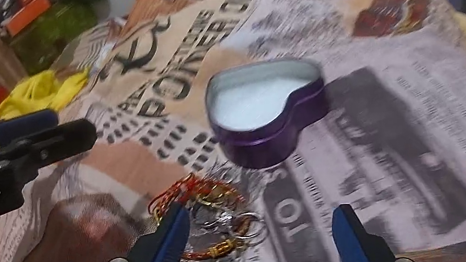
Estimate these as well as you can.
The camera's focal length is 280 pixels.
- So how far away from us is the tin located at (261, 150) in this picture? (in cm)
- 18.8 cm.
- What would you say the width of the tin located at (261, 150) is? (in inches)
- 3.7 in.
